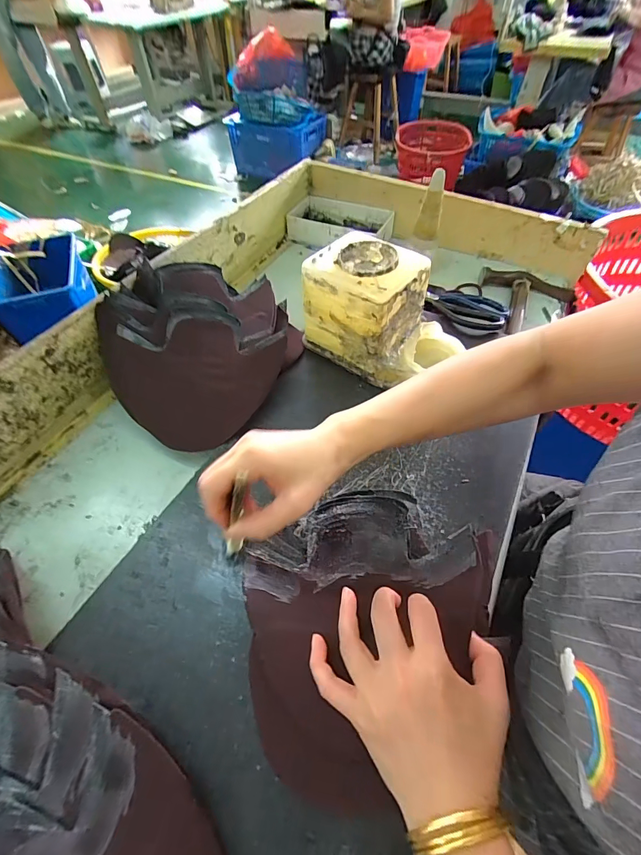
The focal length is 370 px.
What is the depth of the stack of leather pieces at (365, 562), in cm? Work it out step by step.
Endpoints: (367, 488), (367, 814)
Actual size: about 26.6 cm
Apparent size = 814 - 488 = 326 px
Depth = focal length * actual size / apparent size = 370 * 26.6 / 326 = 30.2 cm
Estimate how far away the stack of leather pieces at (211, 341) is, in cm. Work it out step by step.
Endpoints: (266, 278), (136, 422)
Actual size: about 24.2 cm
Apparent size = sqrt((266 - 136)^2 + (422 - 278)^2) = 194 px
Depth = focal length * actual size / apparent size = 370 * 24.2 / 194 = 46.2 cm
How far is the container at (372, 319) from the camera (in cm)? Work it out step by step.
Endpoints: (305, 344), (463, 345)
Actual size: about 19.0 cm
Apparent size = sqrt((463 - 305)^2 + (345 - 344)^2) = 158 px
Depth = focal length * actual size / apparent size = 370 * 19.0 / 158 = 44.5 cm
